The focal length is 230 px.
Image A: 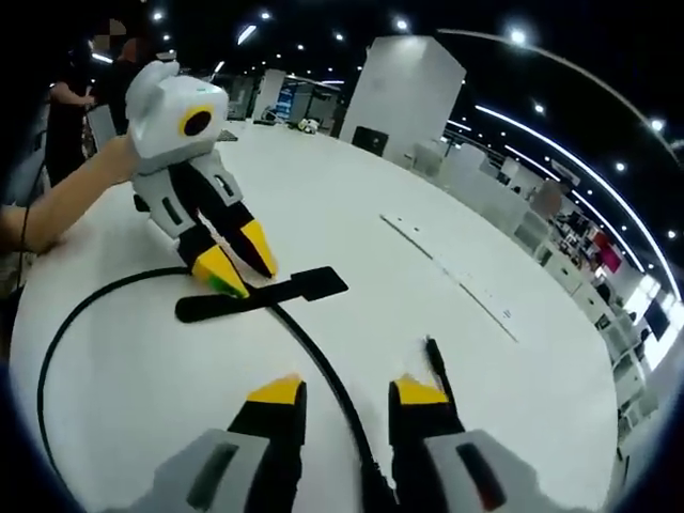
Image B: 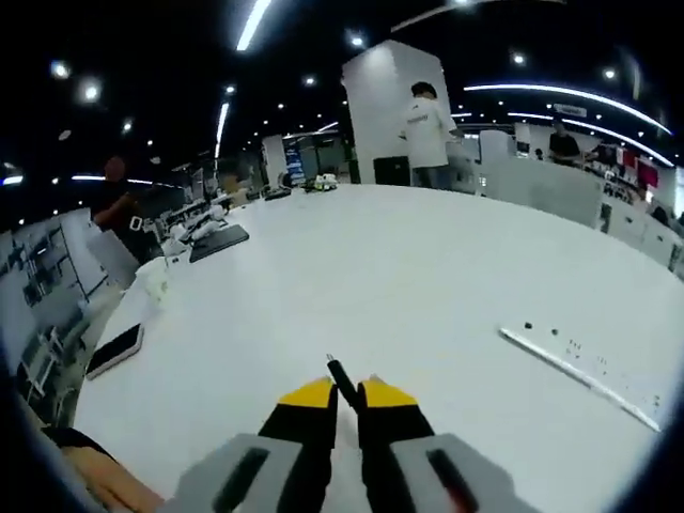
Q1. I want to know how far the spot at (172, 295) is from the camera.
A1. In camera coordinates, the spot at (172, 295) has a depth of 35.8 cm.

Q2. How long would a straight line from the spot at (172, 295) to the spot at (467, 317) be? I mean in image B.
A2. The real-world distance between the spot at (172, 295) and the spot at (467, 317) is approximately 50.2 cm.

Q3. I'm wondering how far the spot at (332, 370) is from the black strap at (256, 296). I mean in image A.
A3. As the crow flies, the black strap at (256, 296) to the spot at (332, 370) is 8.3 cm.

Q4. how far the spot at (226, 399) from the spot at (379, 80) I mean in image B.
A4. The direct distance between the spot at (226, 399) and the spot at (379, 80) works out to 323.2 cm.

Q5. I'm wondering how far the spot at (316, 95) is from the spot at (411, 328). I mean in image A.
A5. Between the spot at (411, 328) and the spot at (316, 95), the distance is 598.1 cm.

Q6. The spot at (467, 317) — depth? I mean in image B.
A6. The distance from the camera to the spot at (467, 317) comes out to 20.7 cm.

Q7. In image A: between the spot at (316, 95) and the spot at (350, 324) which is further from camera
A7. Comparing how far the spot at (316, 95) and the spot at (350, 324) are from the camera, the farther is the spot at (316, 95).

